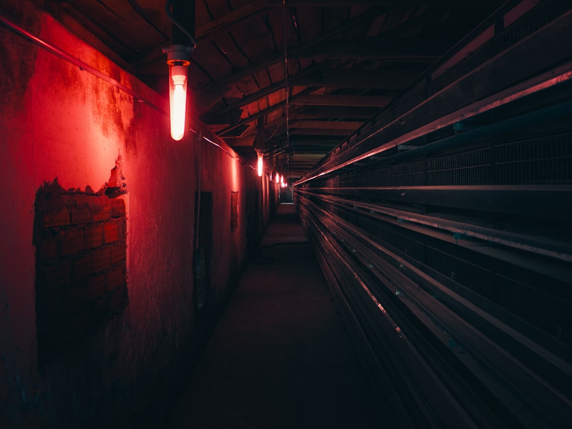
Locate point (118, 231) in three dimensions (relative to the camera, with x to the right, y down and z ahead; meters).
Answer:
(-0.93, 0.10, 2.04)

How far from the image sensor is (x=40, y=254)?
4.62 feet

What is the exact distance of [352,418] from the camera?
277 cm

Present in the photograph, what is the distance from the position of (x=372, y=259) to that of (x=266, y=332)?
1.80 metres

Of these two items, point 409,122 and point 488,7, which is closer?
point 409,122

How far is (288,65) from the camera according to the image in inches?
168

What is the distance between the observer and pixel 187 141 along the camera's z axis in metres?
3.39

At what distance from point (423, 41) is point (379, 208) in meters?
1.92

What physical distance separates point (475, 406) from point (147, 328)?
1.96 meters

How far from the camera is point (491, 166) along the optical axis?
150 centimetres

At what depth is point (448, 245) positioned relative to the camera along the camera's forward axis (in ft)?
6.45

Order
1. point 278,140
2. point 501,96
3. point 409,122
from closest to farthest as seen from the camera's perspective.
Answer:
1. point 501,96
2. point 409,122
3. point 278,140

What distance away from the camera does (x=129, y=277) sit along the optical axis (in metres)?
2.18

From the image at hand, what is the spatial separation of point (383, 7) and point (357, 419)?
3.61m

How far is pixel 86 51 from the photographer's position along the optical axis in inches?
68.2

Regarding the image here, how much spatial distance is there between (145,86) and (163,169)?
1.97 feet

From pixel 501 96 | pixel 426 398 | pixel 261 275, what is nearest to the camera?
pixel 501 96

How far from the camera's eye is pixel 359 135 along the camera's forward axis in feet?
13.8

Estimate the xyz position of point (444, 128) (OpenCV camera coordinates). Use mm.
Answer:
(768, -418, 1771)

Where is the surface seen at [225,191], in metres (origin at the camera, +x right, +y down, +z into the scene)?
(-0.90, -0.33, 5.41)

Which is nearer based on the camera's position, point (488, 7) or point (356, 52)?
point (488, 7)

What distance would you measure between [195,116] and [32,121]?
2.33m

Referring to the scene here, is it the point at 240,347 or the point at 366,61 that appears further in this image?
the point at 366,61
